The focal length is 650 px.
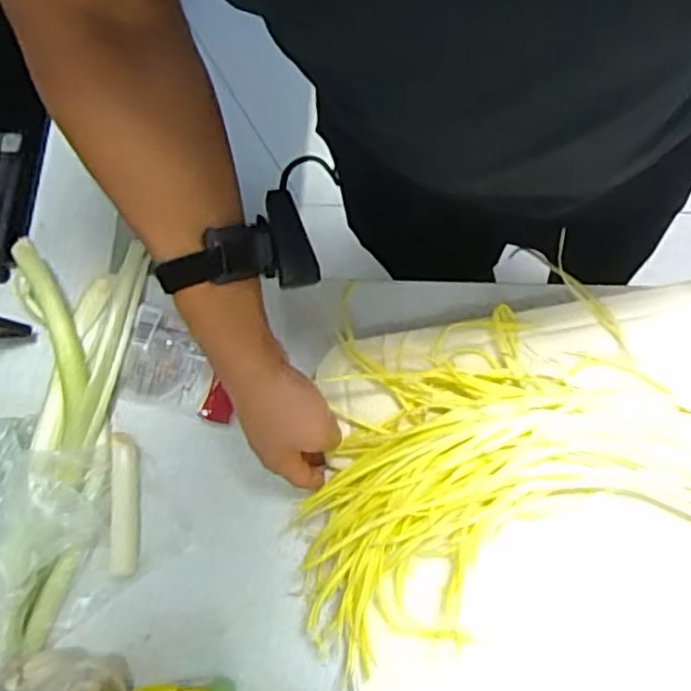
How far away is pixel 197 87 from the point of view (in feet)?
1.383

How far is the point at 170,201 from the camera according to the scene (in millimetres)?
427

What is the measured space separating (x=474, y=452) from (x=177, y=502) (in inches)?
11.23

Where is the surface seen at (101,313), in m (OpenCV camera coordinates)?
(-0.211, -0.029, 0.636)

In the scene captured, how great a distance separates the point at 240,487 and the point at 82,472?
13.5 cm

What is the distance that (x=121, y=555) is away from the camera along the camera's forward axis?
0.607 meters

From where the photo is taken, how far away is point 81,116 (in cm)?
39.7

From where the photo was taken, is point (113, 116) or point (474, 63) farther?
point (113, 116)

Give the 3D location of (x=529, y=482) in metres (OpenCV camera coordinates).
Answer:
(0.141, 0.103, 0.474)

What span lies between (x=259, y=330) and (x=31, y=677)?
328 mm

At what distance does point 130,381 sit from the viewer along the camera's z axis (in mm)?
627

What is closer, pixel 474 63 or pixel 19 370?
pixel 474 63

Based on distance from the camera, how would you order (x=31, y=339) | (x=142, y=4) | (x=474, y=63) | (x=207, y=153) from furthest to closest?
1. (x=31, y=339)
2. (x=207, y=153)
3. (x=142, y=4)
4. (x=474, y=63)

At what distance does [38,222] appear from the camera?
703mm

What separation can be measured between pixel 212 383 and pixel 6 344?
0.201 m

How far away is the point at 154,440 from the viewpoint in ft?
2.044

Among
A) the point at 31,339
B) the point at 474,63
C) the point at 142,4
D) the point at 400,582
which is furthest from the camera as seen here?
the point at 31,339

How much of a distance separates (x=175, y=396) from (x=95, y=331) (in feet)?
0.306

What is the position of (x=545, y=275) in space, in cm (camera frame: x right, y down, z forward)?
(39.3, -13.6, 120.9)

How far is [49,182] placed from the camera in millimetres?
714

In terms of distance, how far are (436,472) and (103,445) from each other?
1.028ft

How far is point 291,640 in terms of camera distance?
1.881 feet
